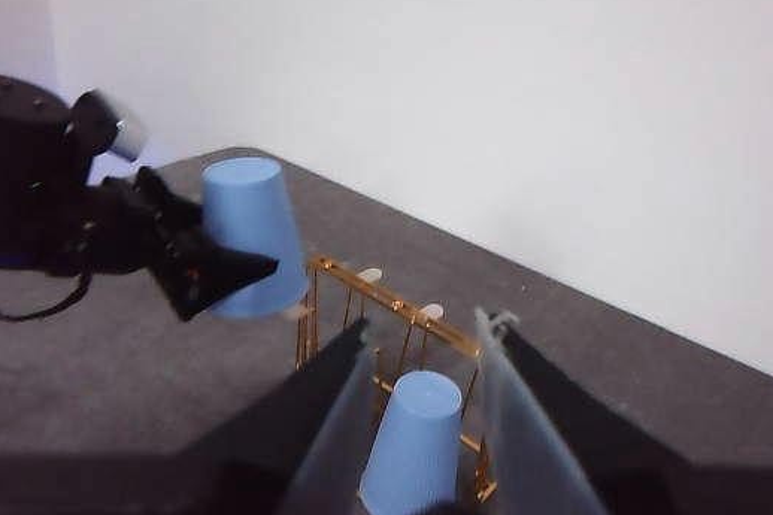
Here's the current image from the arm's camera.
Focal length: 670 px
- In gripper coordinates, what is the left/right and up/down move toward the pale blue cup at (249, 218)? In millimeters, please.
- The gripper should go 125 millimeters left and 99 millimeters down.
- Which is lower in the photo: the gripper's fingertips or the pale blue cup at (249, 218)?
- In the photo, the gripper's fingertips appear lower than the pale blue cup at (249, 218).
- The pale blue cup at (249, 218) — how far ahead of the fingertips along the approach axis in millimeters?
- About 306 millimeters along the axis.
